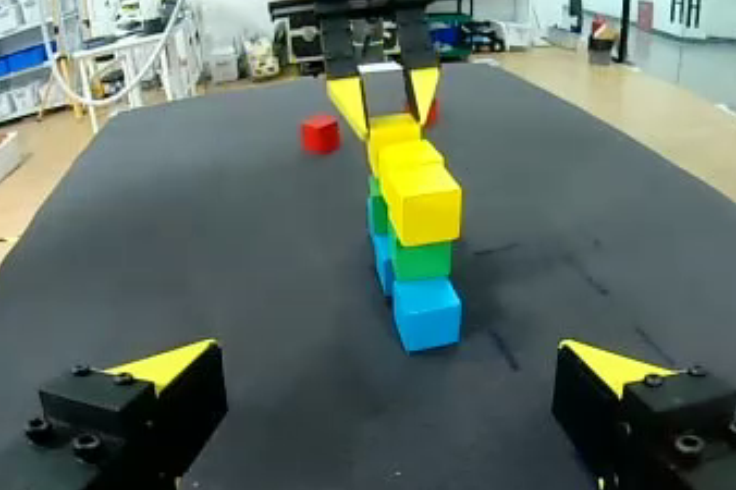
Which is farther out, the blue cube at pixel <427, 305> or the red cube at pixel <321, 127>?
The red cube is the farther one.
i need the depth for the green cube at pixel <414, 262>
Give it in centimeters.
Close to 24.3cm.
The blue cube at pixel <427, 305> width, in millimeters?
Maybe 34mm.
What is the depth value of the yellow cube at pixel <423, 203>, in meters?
0.221m.
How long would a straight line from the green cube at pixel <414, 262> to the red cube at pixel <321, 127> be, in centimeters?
About 26.7cm.
